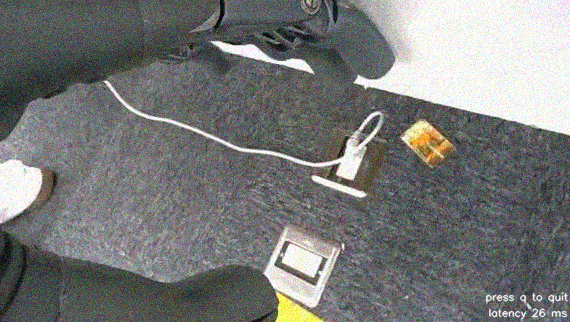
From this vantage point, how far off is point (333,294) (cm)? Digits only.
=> 59.2
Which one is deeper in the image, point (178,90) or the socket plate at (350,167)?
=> point (178,90)
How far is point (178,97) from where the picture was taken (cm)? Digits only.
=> 87.7
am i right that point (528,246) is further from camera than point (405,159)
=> No.
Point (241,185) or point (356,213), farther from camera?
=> point (241,185)
